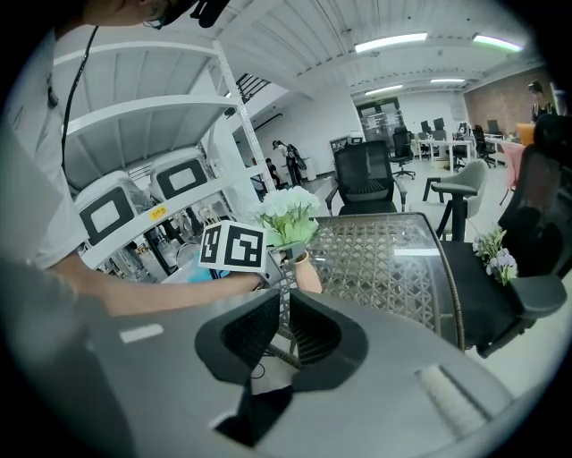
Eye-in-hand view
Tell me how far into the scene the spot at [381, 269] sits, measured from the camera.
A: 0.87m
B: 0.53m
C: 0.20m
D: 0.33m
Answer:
D
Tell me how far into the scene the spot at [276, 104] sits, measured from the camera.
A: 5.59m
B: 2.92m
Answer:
B
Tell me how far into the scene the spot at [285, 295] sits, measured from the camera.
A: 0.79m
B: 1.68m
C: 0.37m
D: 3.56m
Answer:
C
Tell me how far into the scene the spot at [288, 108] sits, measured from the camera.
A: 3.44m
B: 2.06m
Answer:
A
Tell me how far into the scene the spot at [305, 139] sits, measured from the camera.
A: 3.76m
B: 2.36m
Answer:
A
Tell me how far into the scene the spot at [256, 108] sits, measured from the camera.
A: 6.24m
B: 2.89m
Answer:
B
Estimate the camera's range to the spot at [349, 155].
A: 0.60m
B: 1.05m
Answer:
B
